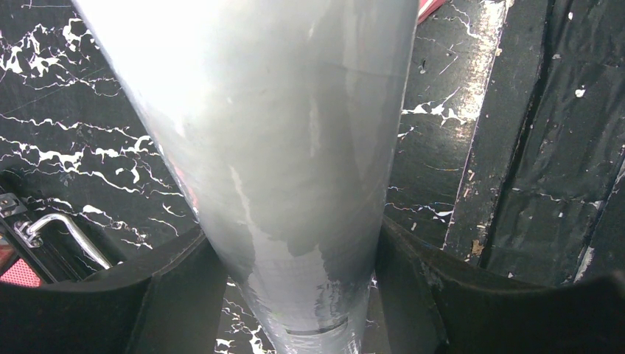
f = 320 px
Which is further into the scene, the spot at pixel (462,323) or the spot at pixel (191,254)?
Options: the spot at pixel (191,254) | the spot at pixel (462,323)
the spot at pixel (191,254)
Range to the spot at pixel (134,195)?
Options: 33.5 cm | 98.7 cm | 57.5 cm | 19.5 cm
33.5 cm
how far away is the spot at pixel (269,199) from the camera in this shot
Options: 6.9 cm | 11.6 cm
6.9 cm
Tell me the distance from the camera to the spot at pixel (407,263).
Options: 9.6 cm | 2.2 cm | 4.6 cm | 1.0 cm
9.6 cm
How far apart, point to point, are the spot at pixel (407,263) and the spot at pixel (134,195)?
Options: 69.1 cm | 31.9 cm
31.9 cm
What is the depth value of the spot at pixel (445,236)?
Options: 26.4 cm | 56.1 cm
26.4 cm
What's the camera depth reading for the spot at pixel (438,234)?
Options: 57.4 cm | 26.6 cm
26.6 cm
